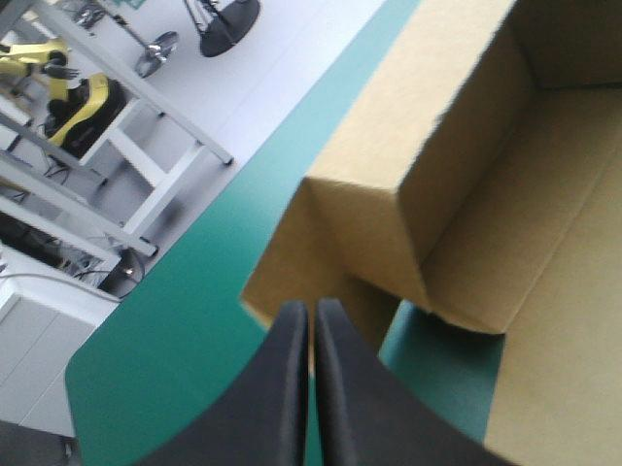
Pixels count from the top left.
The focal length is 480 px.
How big is the depth gap between the point at (x=16, y=296) and the point at (x=448, y=195)? Use centimeters. Answer in a sentence.
=> It's 97.8 centimeters farther away.
At what distance from the camera does the point at (x=129, y=248) appear? Use centimeters. Answer in a sentence.
=> The camera is 224.4 centimeters from the point at (x=129, y=248).
How much more remote from the camera is the point at (x=221, y=377) than the point at (x=297, y=276)? Use centimeters. Tell me briefly.
=> Close to 20.7 centimeters.
Based on this photo, what's the distance between the point at (x=129, y=248) and the point at (x=221, y=377)? Use centimeters. Tell me briefly.
=> Just about 183.0 centimeters.
is the camera less than 20 centimeters away from the point at (x=518, y=369)
=> No
camera to the point at (x=289, y=258) distance pls
Use centimeters. Tell me briefly.
=> About 34.7 centimeters.
Kindly provide the distance between the point at (x=448, y=195) and the point at (x=297, y=276). Use centimeters. Tell me briefly.
=> About 19.1 centimeters apart.
